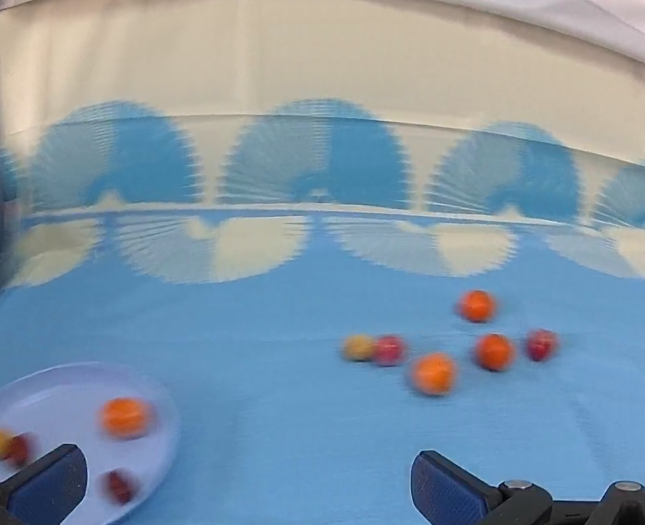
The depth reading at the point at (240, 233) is 27.1 inches.
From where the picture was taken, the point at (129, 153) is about 26.4 inches away.
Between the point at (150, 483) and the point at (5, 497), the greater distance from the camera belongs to the point at (150, 483).
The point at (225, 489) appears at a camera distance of 13.5 inches.
